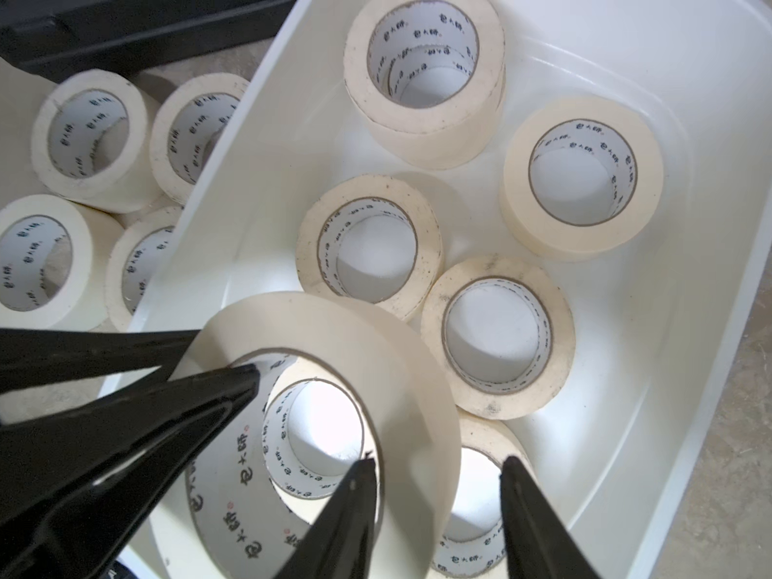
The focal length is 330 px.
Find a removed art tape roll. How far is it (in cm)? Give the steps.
Pixel: (587, 124)
Opposite edges: (570, 260), (595, 96)
Apparent span = √((595 - 570)² + (260 - 96)²) = 166 px
Real span ≈ 12.2 cm
Depth = focal length × real span / apparent span = 330 × 12.2 / 166 = 24.3 cm
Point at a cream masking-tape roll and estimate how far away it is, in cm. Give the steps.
Pixel: (195, 114)
Opposite edges: (158, 183), (216, 72)
Apparent span = √((216 - 158)² + (183 - 72)²) = 125 px
Real span ≈ 10.4 cm
Depth = focal length × real span / apparent span = 330 × 10.4 / 125 = 27.5 cm
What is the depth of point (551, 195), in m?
0.284
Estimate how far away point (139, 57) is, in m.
0.319
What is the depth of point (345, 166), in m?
0.300
